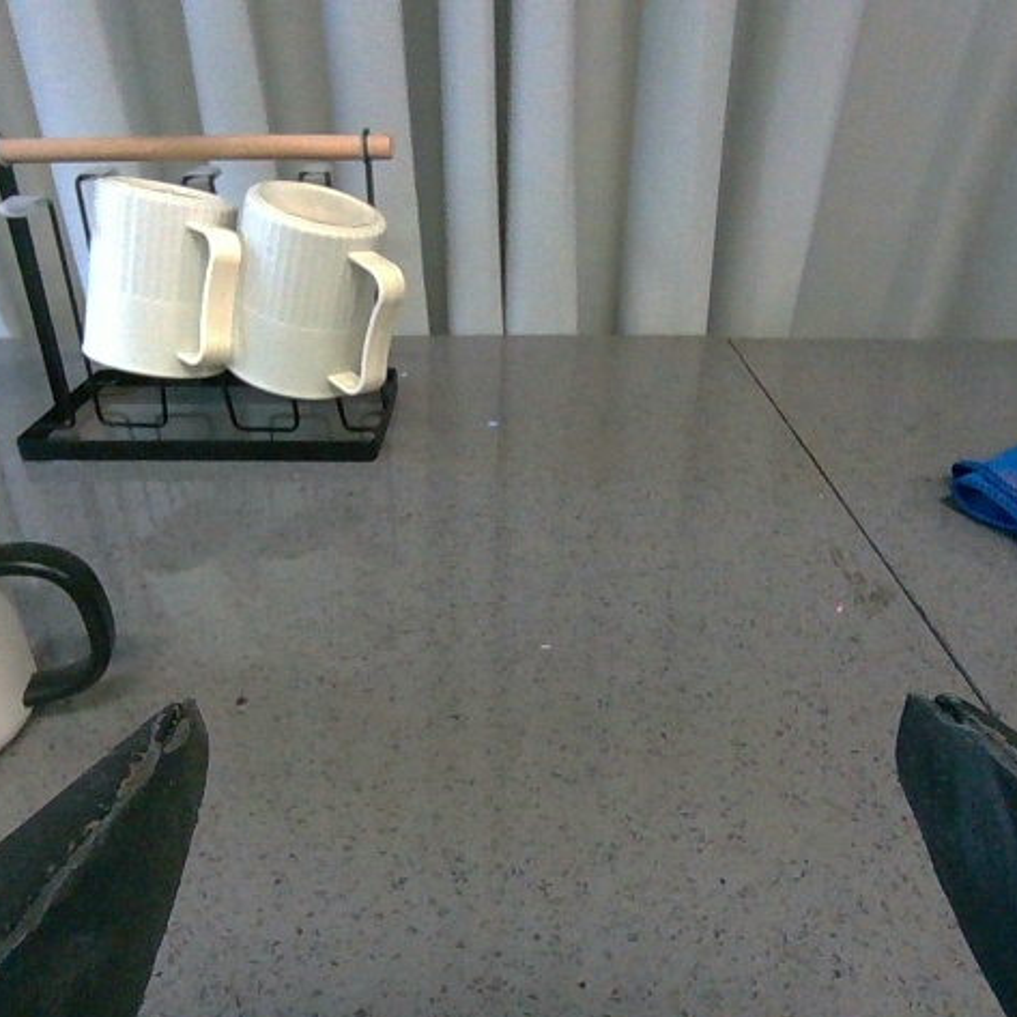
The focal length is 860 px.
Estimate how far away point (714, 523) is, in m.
0.457
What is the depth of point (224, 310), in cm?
46.1
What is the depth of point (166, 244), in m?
0.454
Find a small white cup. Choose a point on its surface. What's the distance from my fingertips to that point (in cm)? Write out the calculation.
Where the fingertips would meet: at (524, 718), depth: about 10.0 cm
Small white cup: at (166, 252), depth: about 45.6 cm
Forward = object depth - fingertip depth = 45.6 - 10.0 = 35.6 cm
Right of the fingertips: about -16.3 cm
Down from the fingertips: about -16.9 cm
Total distance = sqrt(forward^2 + right^2 + down^2) = sqrt(35.6^2 + (-16.3)^2 + (-16.9)^2) = 42.6 cm
